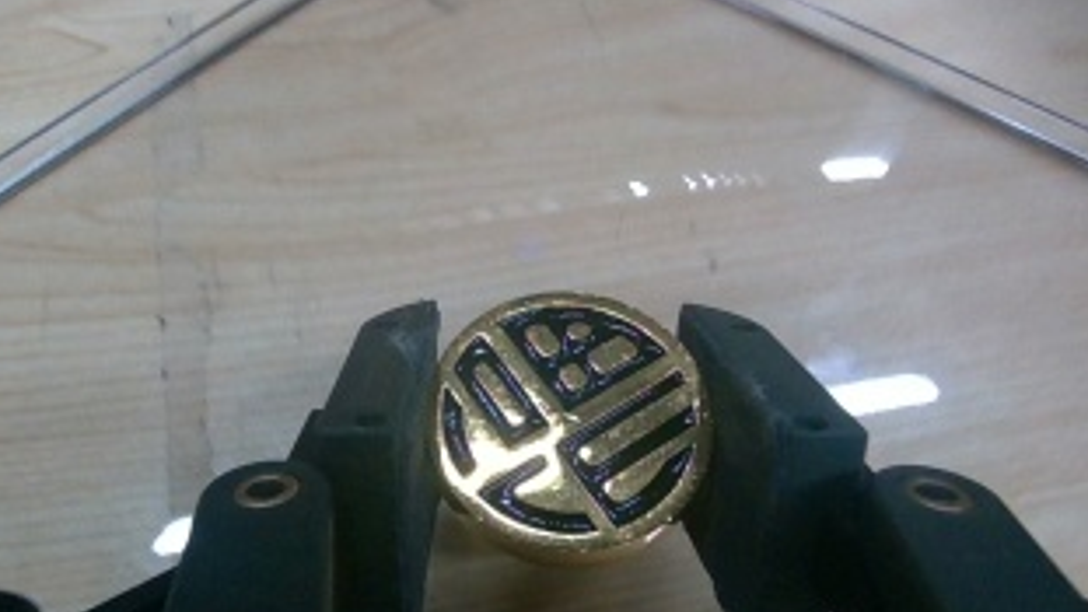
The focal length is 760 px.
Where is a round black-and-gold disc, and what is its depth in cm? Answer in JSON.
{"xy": [571, 431], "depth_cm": 8.5}
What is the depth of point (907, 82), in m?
0.162
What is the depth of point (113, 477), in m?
0.120
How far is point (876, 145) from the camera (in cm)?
15.3
